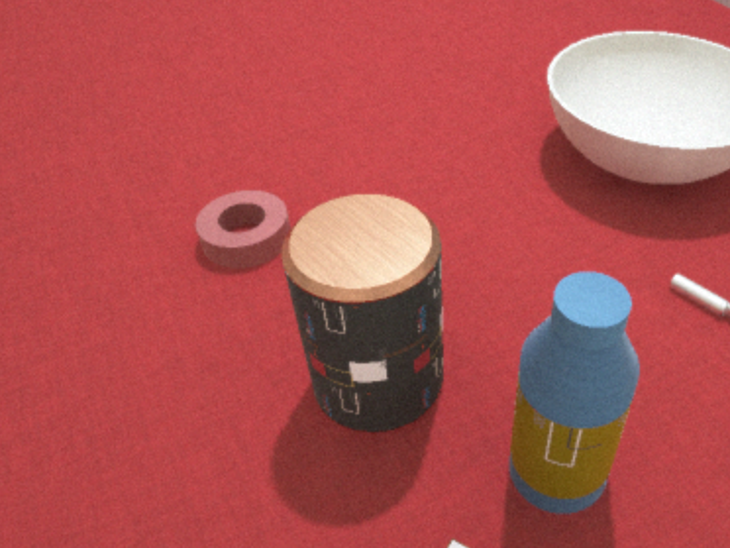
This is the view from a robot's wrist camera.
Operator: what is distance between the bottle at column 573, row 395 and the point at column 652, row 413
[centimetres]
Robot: 12.5 cm
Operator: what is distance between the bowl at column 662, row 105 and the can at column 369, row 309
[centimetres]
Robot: 39.7 cm
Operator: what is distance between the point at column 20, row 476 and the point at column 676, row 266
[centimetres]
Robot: 40.4 cm
